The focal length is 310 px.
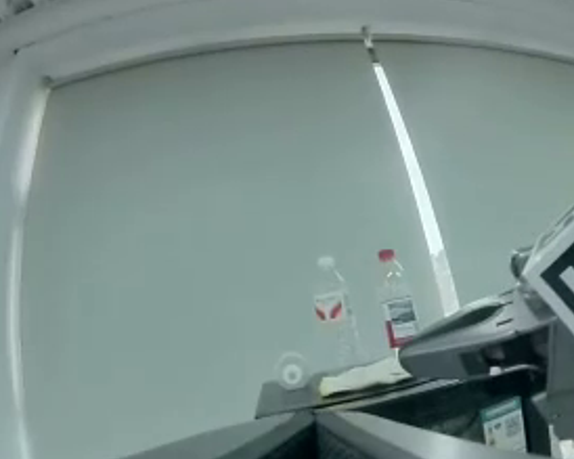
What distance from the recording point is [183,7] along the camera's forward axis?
55.10 inches

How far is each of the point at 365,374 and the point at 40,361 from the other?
1292 millimetres

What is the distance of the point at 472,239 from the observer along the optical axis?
1211mm

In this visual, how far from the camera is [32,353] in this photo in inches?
41.02

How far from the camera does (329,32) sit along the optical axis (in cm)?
153.9

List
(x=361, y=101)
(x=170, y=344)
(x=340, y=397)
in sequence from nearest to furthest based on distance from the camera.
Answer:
(x=340, y=397) < (x=170, y=344) < (x=361, y=101)

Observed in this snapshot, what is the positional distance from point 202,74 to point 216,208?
73.6 centimetres

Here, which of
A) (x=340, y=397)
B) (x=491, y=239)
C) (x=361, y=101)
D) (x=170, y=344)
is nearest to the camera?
(x=340, y=397)

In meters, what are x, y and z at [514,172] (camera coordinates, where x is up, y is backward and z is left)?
(0.294, -1.326, -1.094)

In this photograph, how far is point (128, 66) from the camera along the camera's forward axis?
150.3 centimetres

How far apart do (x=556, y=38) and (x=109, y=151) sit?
2.759 metres

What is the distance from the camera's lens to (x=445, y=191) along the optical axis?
128.1 cm

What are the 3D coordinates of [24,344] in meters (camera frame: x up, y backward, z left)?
(-0.448, -1.050, 1.085)

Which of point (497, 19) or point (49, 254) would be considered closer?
point (49, 254)

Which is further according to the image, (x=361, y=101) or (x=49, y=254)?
(x=361, y=101)

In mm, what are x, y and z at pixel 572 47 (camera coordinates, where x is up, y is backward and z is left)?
(1328, -1588, -1954)

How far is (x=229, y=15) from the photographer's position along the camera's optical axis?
144.7 cm

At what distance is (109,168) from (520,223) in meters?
1.854

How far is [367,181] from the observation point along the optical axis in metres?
1.292

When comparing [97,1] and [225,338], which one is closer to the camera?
[225,338]

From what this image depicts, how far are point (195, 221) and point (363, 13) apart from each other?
1373mm

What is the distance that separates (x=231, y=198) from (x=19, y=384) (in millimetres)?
1157

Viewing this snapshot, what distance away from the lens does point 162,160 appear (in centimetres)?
131.9
